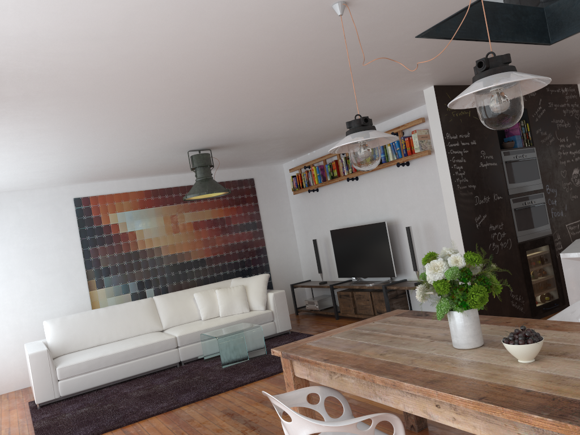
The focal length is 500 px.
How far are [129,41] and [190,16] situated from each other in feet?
1.29

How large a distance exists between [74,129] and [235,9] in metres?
2.27

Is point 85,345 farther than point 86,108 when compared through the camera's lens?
Yes

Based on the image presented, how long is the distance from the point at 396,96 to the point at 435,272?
127 inches

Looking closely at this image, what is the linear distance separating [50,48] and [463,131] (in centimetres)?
381

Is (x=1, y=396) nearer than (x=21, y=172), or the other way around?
(x=21, y=172)

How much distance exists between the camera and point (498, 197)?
202 inches

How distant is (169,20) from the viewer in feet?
8.21

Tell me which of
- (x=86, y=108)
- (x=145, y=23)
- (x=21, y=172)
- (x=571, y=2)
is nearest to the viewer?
(x=145, y=23)

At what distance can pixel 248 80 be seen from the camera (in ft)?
12.1

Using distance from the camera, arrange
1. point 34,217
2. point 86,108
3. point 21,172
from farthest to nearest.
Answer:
point 34,217, point 21,172, point 86,108

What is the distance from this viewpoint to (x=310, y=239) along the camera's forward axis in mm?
8157

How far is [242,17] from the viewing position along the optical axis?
8.60 ft

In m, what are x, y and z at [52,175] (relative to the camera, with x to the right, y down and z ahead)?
(-2.82, -0.50, 5.98)

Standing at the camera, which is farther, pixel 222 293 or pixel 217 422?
pixel 222 293

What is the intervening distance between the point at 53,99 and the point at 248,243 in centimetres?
497

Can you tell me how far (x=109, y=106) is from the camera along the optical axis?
3.72 m

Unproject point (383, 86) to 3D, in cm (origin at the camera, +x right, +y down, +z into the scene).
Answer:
(85, -119, 457)

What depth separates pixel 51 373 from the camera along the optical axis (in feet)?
17.2

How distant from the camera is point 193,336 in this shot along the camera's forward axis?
19.7ft

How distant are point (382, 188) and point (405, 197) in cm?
42

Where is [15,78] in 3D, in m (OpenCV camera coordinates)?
(-1.58, -0.80, 2.88)

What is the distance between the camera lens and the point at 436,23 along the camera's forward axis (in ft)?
10.5
